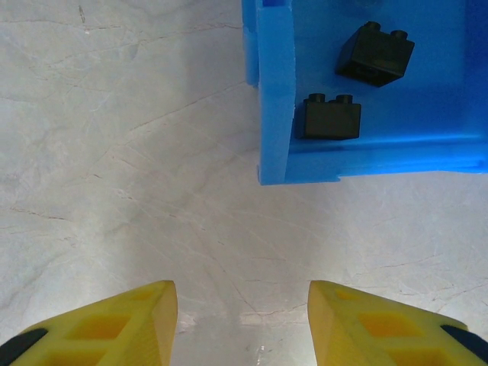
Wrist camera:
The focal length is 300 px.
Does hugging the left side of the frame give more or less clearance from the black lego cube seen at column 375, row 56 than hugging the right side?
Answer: more
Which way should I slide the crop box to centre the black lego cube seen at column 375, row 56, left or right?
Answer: right
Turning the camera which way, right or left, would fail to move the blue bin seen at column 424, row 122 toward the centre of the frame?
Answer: left
